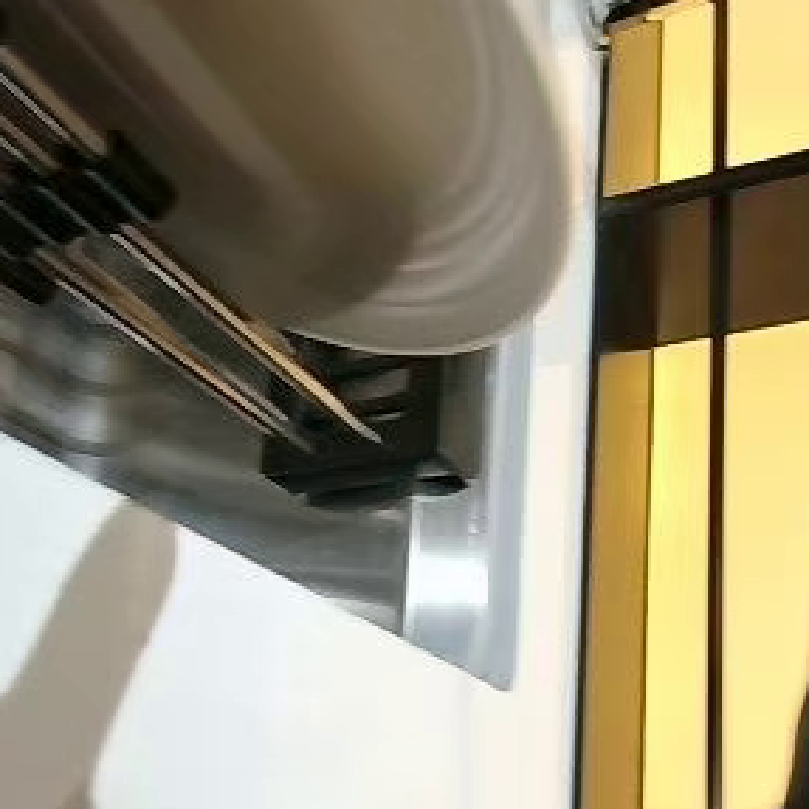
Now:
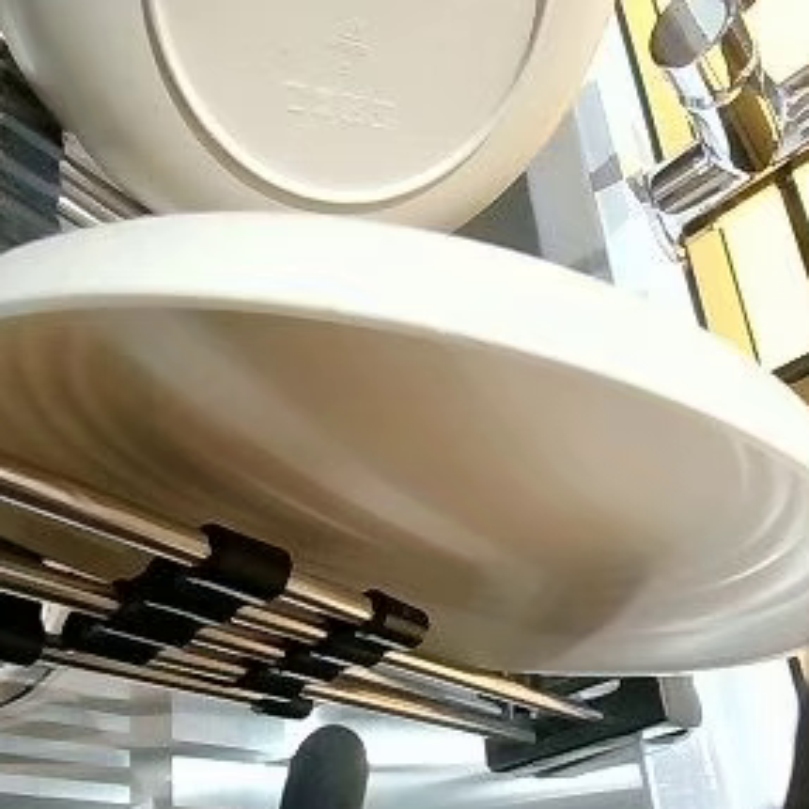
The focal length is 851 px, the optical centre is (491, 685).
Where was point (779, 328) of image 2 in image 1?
[675, 145]
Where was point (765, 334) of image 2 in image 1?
[661, 148]
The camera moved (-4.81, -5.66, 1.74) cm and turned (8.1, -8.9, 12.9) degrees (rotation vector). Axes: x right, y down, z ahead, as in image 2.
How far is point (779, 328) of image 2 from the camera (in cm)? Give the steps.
Match in image 1: (675, 145)
Lens distortion: small
With the camera's turn undone = (675, 145) rotated by (-8.1, 8.9, -12.9) degrees = (688, 246)
Shift in x = 688 - 779 = -91 px
Pixels from centre = 688 - 491 = 197 px
Depth = (focal length · move right - pixels from centre · move ahead) / shift = (851 · (-4.81) - 197 · 1.74) / (-91) = (-4093.31 - 342.78) / (-91) = -4436.09 / (-91) = 48.7 cm
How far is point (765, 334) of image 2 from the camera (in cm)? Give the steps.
Match in image 1: (661, 148)
Lens distortion: small
With the camera's turn undone = (661, 148) rotated by (-8.1, 8.9, -12.9) degrees = (676, 252)
Shift in x = 676 - 765 = -89 px
Pixels from centre = 676 - 491 = 185 px
Depth = (focal length · move right - pixels from centre · move ahead) / shift = (851 · (-4.81) - 185 · 1.74) / (-89) = (-4093.31 - 321.9) / (-89) = -4415.21 / (-89) = 49.6 cm
